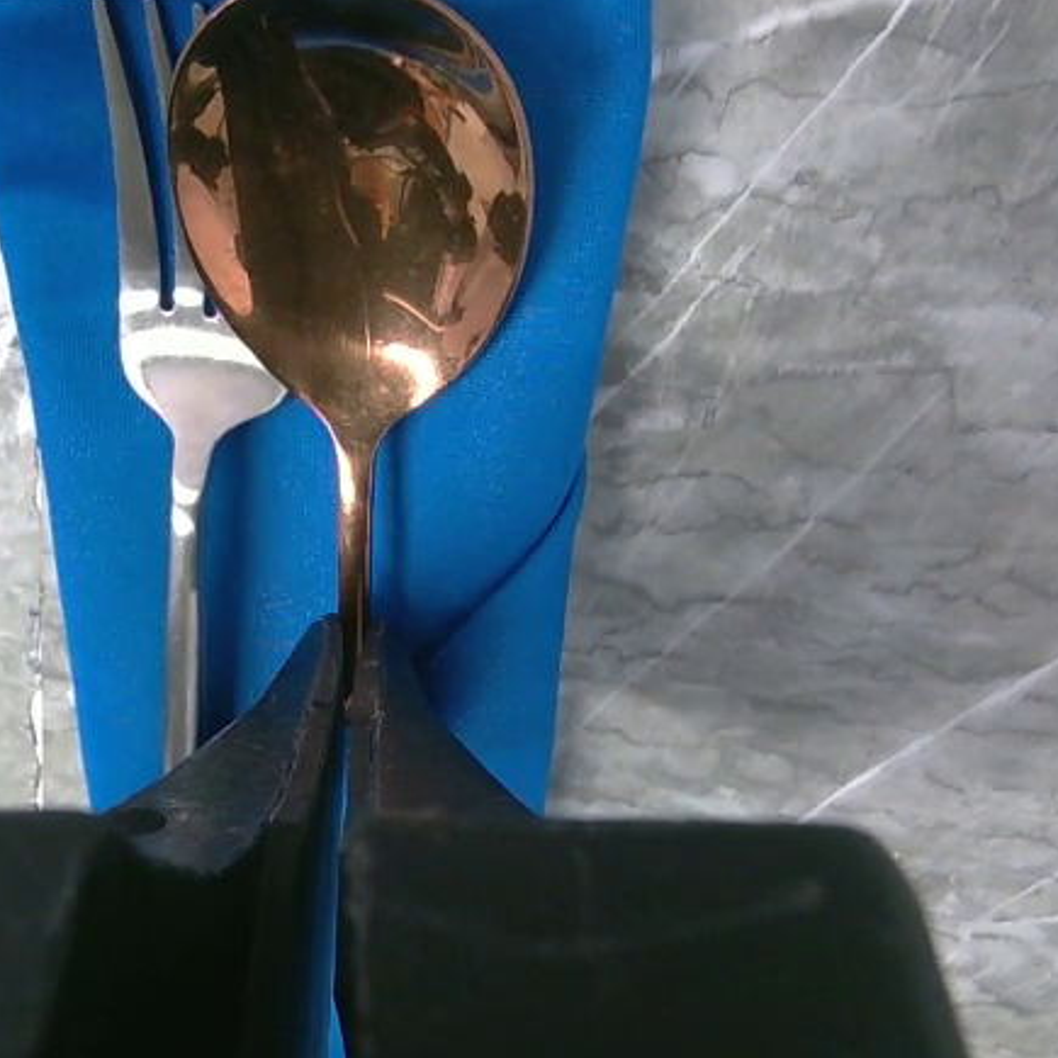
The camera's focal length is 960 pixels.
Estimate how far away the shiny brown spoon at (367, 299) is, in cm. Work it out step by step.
Real size ≈ 3.6 cm
Edge pixels: (248, 345), (525, 239)
Apparent size = √((525 − 248)² + (345 − 239)²) = 297 px
Depth = focal length × real size ÷ apparent size = 960 × 3.6 ÷ 297 = 11.6 cm
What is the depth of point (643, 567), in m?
0.149
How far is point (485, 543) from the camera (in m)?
0.144
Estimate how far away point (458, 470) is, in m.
0.139
